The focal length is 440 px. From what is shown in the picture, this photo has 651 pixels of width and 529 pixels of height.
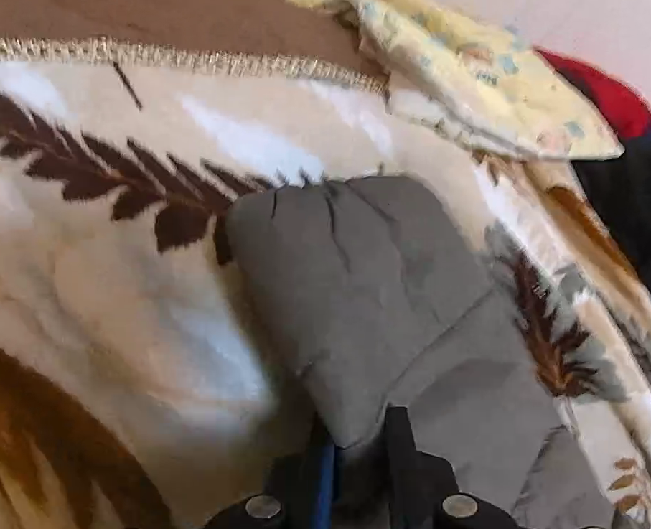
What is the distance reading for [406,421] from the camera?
0.363ft

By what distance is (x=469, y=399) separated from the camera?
13.8 cm

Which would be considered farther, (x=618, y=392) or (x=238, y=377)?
(x=618, y=392)

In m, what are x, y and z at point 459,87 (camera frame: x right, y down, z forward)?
(0.101, -0.140, 0.315)

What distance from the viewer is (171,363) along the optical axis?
120 mm

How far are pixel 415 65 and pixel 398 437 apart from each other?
0.275m

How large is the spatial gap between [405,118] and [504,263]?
4.56 inches

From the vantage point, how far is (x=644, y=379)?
267 millimetres

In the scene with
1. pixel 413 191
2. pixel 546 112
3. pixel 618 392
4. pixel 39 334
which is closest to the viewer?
pixel 39 334

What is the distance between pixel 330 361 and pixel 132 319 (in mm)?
59

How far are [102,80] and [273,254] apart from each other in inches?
4.40

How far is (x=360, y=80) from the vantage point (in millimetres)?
278

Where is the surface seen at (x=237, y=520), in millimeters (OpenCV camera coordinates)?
(-17, 46, 70)

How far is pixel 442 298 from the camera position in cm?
15.7

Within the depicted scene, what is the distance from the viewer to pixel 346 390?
117 mm

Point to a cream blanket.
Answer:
[29, 271]

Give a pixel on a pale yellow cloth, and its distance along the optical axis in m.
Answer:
(474,69), 0.344 m

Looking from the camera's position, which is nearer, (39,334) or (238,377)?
(39,334)

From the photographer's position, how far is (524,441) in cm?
13.8
